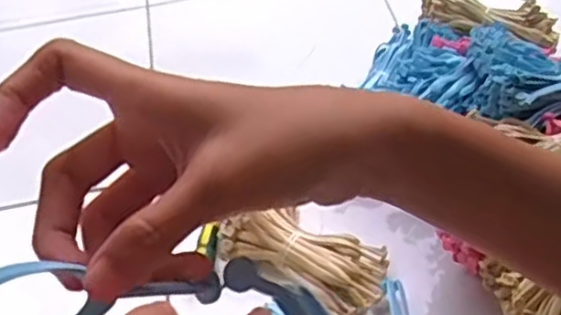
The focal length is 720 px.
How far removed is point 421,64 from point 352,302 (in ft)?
1.04

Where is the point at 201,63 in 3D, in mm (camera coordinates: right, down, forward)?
(-130, -159, 1216)

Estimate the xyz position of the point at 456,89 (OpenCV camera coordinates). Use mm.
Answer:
(209, -80, 831)

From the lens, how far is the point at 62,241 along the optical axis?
0.25 metres

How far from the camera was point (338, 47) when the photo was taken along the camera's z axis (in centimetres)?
118.9

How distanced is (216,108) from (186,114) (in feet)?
0.03

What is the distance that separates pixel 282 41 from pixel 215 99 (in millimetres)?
965

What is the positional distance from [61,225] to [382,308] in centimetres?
60.4

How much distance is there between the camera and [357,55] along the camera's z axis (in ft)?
3.90

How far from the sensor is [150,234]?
22.9cm

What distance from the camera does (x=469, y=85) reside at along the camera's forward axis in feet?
2.71

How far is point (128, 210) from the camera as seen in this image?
274mm

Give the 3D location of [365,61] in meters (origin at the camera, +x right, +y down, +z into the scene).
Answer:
(0.144, -0.162, 1.193)

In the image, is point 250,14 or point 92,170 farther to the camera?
point 250,14

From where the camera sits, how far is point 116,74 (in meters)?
0.25

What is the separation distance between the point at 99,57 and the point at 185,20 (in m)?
0.96

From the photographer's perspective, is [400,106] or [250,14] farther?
[250,14]

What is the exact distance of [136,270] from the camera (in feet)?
0.76

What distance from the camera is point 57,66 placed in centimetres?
25.5

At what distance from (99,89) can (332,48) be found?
0.97 meters
